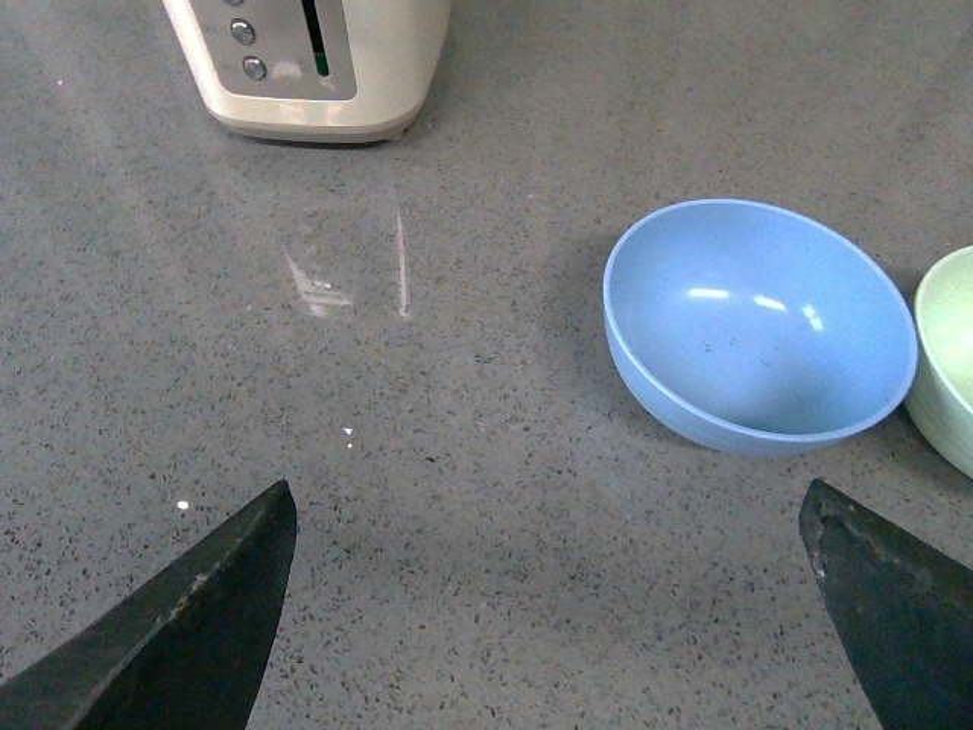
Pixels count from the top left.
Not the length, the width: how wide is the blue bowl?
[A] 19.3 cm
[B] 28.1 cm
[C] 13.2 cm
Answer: [C] 13.2 cm
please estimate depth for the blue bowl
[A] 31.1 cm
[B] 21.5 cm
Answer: [A] 31.1 cm
